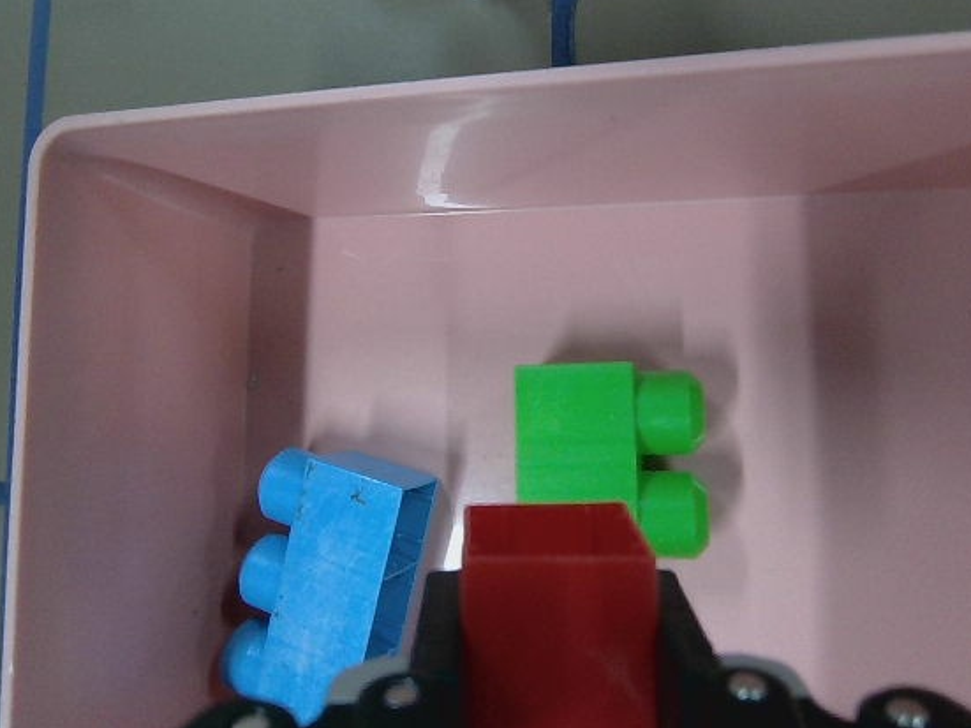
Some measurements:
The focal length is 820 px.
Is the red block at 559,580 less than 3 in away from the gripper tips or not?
Yes
